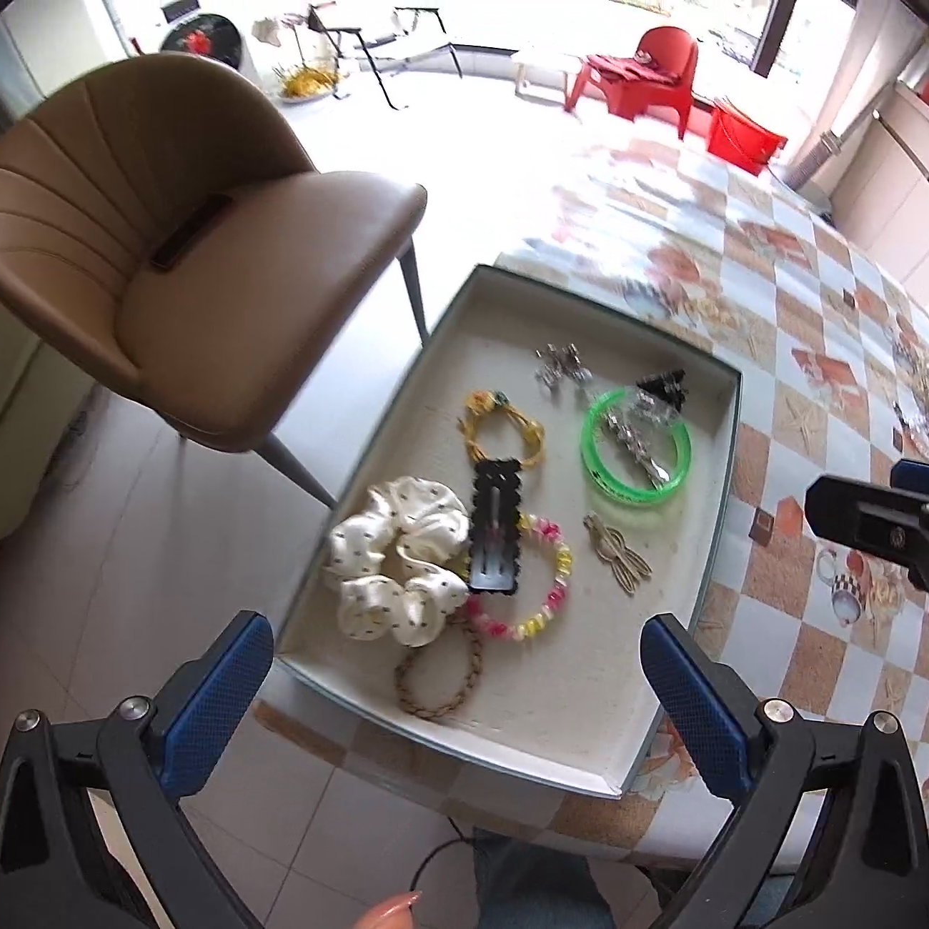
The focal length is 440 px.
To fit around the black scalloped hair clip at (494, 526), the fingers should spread 0.028 m.
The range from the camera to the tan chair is 0.547 m.
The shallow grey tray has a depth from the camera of 0.250 m.
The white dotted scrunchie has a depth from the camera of 0.250 m.
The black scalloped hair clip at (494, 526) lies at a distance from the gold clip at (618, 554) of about 0.081 m.
